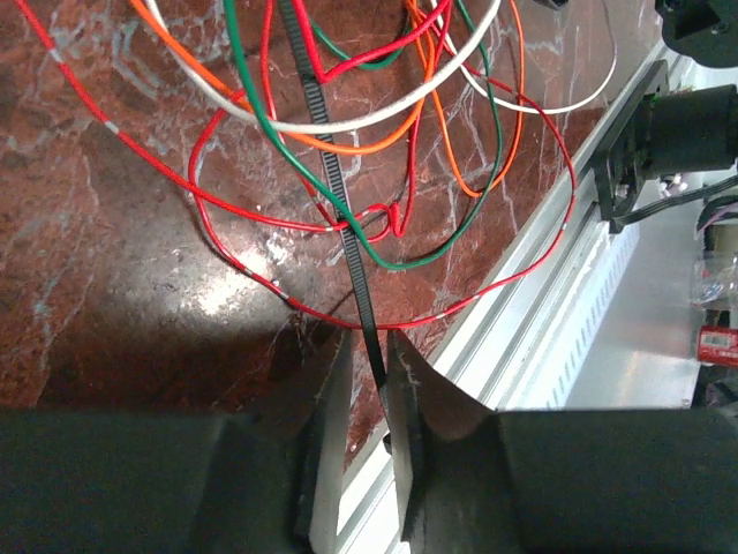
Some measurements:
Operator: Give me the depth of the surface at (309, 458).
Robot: Around 0.070 m.
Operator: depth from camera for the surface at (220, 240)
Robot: Around 0.117 m.
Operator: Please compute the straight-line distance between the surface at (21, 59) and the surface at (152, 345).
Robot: Around 0.063 m.
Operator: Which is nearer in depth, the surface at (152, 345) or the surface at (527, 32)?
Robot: The surface at (152, 345).
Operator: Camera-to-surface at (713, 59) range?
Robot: Around 0.213 m.
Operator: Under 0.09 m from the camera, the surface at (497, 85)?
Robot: Nope.
